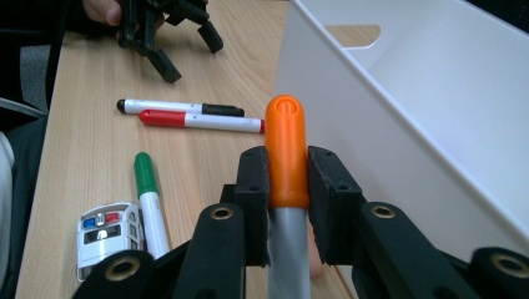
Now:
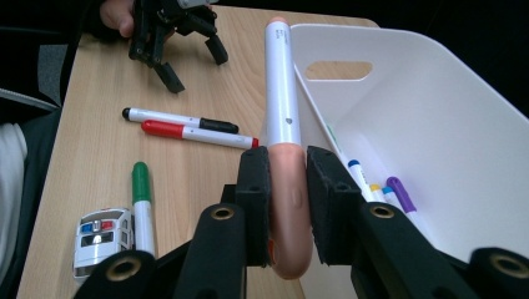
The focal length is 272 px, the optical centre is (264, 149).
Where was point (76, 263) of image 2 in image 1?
[80, 262]
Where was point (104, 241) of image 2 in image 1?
[110, 235]
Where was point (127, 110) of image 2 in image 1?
[122, 101]
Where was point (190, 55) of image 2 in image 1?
[182, 46]
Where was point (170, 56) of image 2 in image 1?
[162, 47]
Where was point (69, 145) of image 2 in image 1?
[60, 142]
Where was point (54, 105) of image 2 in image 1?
[41, 111]
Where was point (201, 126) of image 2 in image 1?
[204, 112]
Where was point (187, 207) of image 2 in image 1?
[199, 196]
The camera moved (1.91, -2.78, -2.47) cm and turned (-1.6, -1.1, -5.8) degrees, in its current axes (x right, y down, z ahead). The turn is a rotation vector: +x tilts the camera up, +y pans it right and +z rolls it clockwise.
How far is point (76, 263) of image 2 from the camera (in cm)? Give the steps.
Same point in image 1: (80, 262)
Lens distortion: small
With the camera's turn undone = (80, 262) rotated by (1.6, 1.1, 5.8) degrees = (80, 233)
Parallax in y = 233 - 263 = -30 px
Pixels from centre = 233 - 149 = 84 px
Depth = (focal length · move down - pixels from centre · move ahead) / parallax = (272 · (-2.78) - 84 · (-2.47)) / (-30) = (-756.16 - (-207.48)) / (-30) = -548.68 / (-30) = 18.3 cm
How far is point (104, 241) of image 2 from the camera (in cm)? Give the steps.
Same point in image 1: (110, 235)
Lens distortion: small
With the camera's turn undone = (110, 235) rotated by (1.6, 1.1, 5.8) degrees = (111, 210)
Parallax in y = 210 - 241 = -31 px
Pixels from centre = 210 - 149 = 61 px
Depth = (focal length · move down - pixels from centre · move ahead) / parallax = (272 · (-2.78) - 61 · (-2.47)) / (-31) = (-756.16 - (-150.67)) / (-31) = -605.49 / (-31) = 19.5 cm
